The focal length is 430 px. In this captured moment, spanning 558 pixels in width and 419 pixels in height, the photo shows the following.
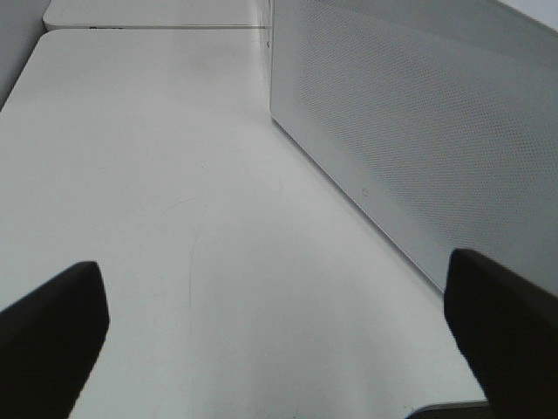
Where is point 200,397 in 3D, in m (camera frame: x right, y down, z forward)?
(-0.060, 0.161, 0.337)

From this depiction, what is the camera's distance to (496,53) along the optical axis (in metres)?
0.253

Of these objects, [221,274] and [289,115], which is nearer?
[221,274]

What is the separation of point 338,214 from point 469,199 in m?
0.161

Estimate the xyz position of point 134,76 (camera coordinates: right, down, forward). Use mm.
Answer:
(-200, -160, 608)

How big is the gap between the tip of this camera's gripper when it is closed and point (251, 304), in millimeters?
279

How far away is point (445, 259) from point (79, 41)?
0.602m

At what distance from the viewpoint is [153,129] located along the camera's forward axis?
0.537 metres

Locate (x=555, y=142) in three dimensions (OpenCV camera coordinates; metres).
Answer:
(0.157, -0.027, 0.244)

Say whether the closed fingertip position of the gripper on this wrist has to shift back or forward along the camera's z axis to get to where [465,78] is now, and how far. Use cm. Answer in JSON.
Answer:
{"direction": "forward", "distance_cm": 15.8}

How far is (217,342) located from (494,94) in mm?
281

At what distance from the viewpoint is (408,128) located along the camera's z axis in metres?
0.343

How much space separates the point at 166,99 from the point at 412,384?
0.441 metres

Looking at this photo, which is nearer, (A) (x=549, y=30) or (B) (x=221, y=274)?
(A) (x=549, y=30)

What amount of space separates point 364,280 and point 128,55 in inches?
18.76

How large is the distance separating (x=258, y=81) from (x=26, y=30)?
13.99 inches

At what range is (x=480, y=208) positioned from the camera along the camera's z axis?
1.020 feet

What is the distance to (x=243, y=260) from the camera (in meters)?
0.418

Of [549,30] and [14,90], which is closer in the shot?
[549,30]

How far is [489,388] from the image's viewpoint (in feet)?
0.338

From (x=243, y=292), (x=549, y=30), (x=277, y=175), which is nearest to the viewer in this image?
(x=549, y=30)

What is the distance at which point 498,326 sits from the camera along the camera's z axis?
98 millimetres

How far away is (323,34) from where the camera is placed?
0.386 metres

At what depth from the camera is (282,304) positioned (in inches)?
15.35

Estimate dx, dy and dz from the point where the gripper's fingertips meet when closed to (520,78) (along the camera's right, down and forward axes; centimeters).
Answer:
(13.8, -9.5, 12.6)

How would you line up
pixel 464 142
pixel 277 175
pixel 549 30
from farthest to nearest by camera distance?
pixel 277 175
pixel 464 142
pixel 549 30

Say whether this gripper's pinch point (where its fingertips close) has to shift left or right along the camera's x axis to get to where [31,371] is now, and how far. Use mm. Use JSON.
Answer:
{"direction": "left", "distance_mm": 49}
